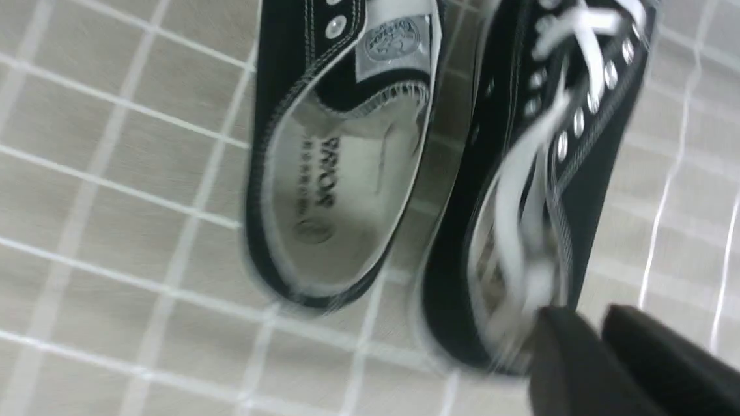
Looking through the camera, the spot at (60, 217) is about 273 millimetres away.
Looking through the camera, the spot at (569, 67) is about 253 millimetres away.
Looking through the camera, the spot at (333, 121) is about 252 millimetres away.
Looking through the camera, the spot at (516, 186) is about 248 millimetres away.
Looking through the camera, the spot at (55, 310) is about 267 millimetres away.
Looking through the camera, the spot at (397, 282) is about 299 millimetres away.
